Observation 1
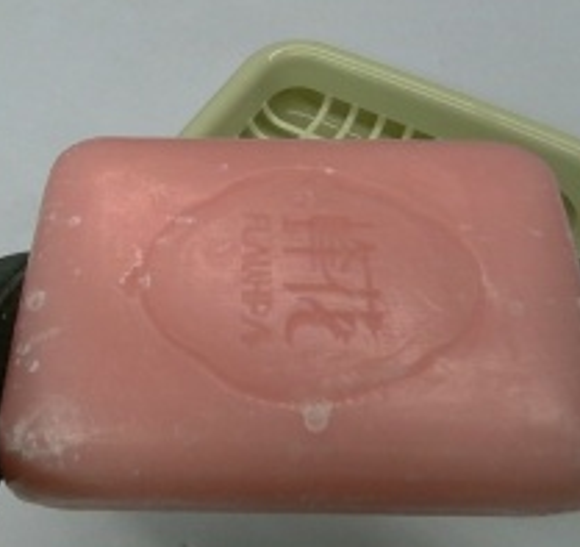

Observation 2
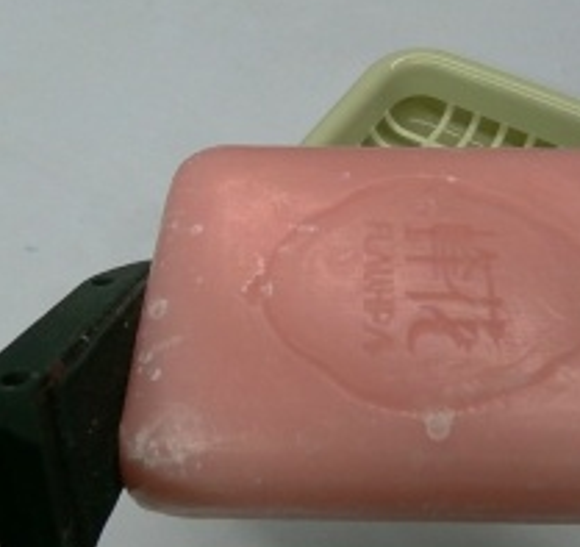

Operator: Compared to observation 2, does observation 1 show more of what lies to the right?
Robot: yes
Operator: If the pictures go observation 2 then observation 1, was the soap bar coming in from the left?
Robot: no
